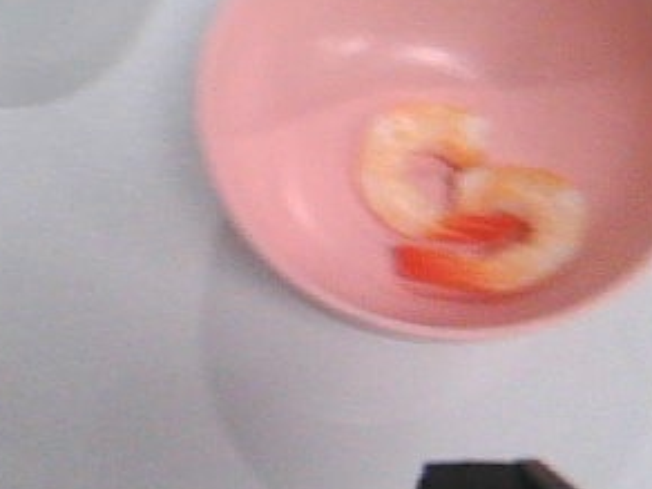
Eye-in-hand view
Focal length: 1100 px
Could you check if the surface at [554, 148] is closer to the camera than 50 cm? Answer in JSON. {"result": true}
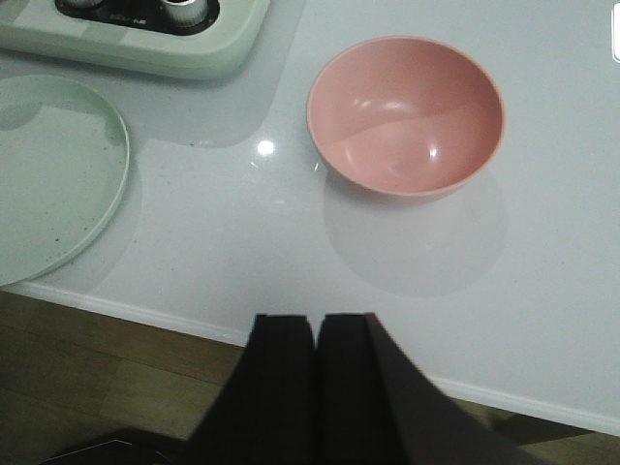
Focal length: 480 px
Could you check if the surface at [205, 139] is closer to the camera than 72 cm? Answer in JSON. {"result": true}
